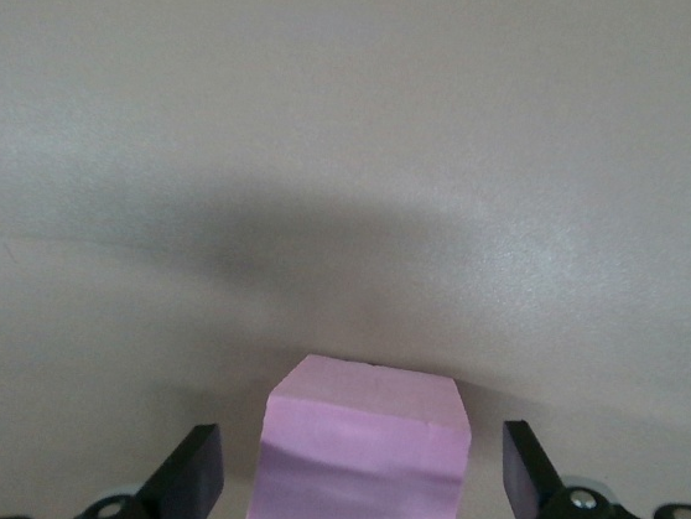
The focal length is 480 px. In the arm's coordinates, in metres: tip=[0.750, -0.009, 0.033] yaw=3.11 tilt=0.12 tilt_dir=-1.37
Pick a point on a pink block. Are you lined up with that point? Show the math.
Pink block: at (358, 467)
Where the gripper would land: (364, 429)
Error right in the image ≈ 0.000 m
Error up in the image ≈ -0.005 m
Image right, in the arm's axes = (cos(yaw), sin(yaw)) = (cos(3.11), sin(3.11)) = (-1.000, 0.032)
Image up, in the arm's axes = (-sin(yaw), cos(yaw)) = (-0.032, -1.000)
Move = error right * image right + error up * image up = 0.000 * (-1.000, 0.032) + (-0.005) * (-0.032, -1.000) = (0.000, 0.005) m
New position = tip + move = (0.750, -0.009) + (0.000, 0.005) = (0.750, -0.004) m
Distance to move = sqrt(0.000^2 + 0.005^2) = 0.005 m
Lined up (within 0.02 m)? 0.005 < 0.02, so yes
